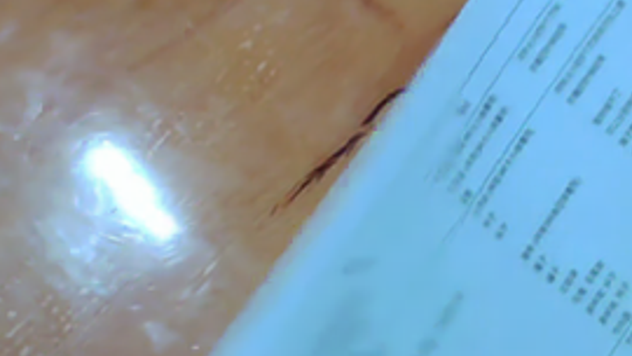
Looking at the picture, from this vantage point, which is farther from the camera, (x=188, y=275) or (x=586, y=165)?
(x=586, y=165)

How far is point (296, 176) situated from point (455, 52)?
0.210ft

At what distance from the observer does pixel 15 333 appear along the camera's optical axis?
30.6cm

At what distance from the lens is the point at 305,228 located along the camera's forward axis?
32.3cm

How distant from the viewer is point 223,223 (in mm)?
320

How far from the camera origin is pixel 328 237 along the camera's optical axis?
323mm

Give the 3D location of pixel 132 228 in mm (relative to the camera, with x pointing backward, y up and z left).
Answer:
(-316, -15, 55)

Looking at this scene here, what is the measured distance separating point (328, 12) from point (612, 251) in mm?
115

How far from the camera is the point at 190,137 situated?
0.324 meters

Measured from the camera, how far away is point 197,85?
0.327m

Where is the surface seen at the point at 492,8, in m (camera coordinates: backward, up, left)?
(-0.342, 0.053, -0.055)

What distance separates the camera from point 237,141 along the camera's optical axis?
325mm

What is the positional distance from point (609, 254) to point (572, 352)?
33mm

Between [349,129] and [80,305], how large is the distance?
98 mm

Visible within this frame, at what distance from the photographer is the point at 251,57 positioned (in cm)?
33.1

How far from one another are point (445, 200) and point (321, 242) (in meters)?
0.041

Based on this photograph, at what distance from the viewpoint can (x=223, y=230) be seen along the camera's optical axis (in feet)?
1.049

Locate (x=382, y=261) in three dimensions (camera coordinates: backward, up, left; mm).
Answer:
(-324, -25, -20)

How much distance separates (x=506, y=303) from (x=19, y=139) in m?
0.156
